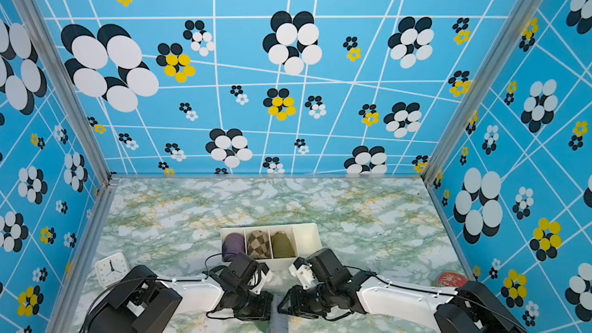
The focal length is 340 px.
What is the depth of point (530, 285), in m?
0.834
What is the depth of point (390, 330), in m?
0.873
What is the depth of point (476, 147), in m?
1.019
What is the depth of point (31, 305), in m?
0.865
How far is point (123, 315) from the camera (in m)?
0.498
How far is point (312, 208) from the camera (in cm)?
113.3
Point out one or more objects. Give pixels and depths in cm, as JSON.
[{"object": "purple rolled sock", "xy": [234, 244], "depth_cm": 98.2}, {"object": "brown argyle rolled sock", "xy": [258, 241], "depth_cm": 98.2}]
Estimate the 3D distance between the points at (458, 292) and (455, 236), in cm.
71.2
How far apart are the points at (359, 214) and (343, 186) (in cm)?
12.9
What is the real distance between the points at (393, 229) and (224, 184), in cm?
58.8
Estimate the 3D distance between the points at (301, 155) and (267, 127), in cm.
16.9
